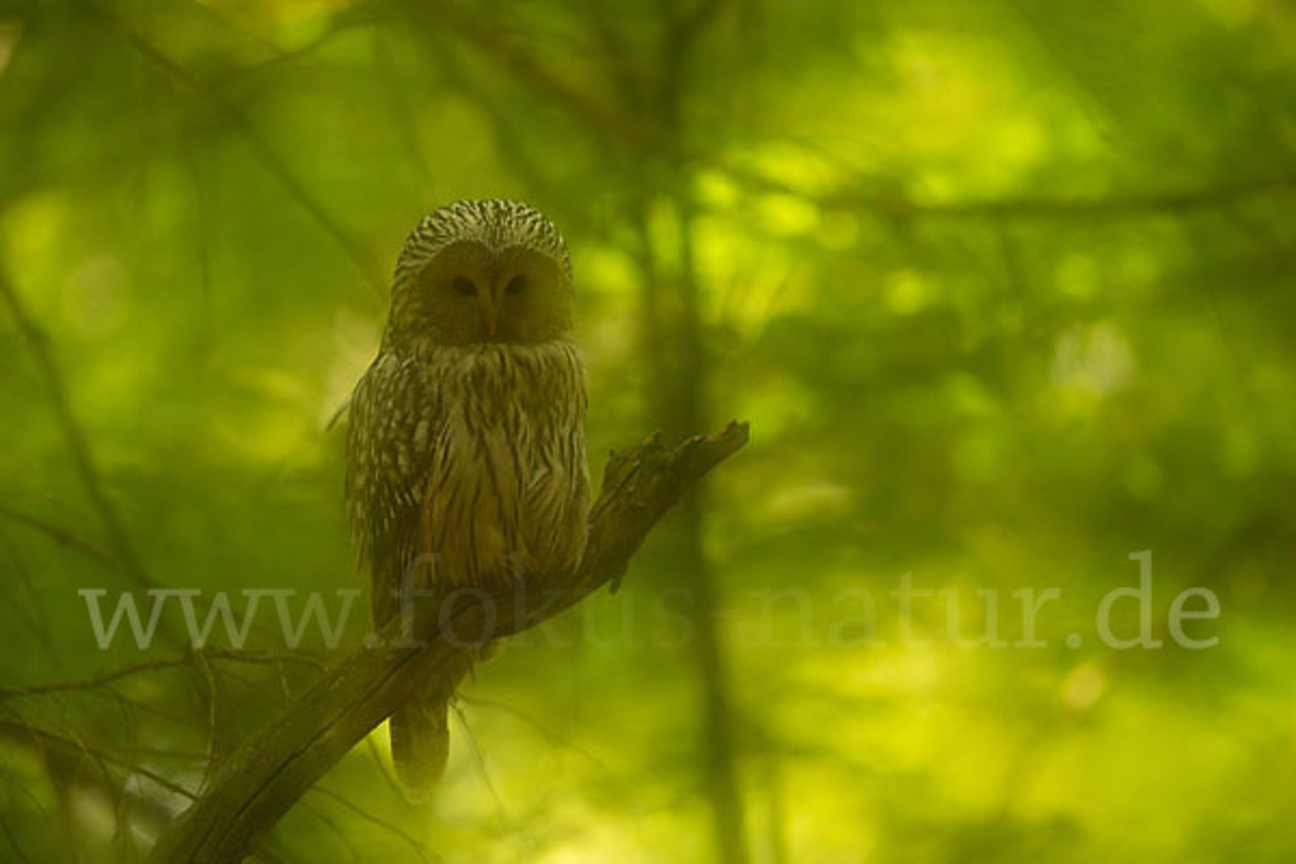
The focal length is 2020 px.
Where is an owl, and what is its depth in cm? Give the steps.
Position in the image: (467, 435)
Edges: (420, 793), (502, 201)
Size in pixels = √((502 - 420)² + (793 - 201)²) = 598 px
True size ≈ 53.0 cm
Distance = focal length × true size / size in pixels = 2020 × 53.0 / 598 = 179.0 cm
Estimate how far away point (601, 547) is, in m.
1.790
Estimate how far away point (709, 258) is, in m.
2.115
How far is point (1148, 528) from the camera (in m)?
2.097
